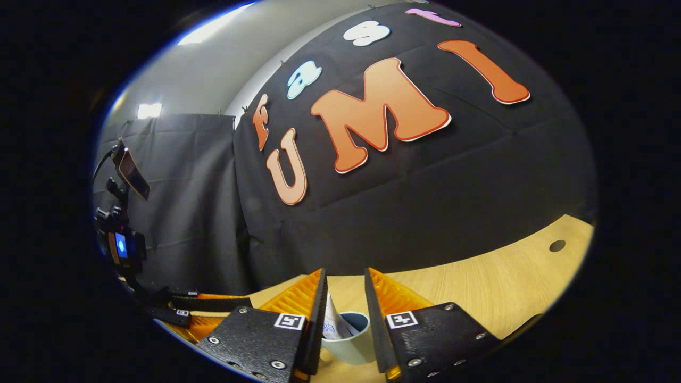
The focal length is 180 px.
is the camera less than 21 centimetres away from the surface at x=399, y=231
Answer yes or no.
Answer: No
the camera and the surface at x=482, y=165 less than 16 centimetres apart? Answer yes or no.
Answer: No
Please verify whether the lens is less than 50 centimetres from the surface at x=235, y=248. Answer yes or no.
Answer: No
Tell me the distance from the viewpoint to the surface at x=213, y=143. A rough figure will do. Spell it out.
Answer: Eighty-six centimetres
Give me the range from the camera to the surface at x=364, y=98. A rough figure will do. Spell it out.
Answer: Forty-one centimetres
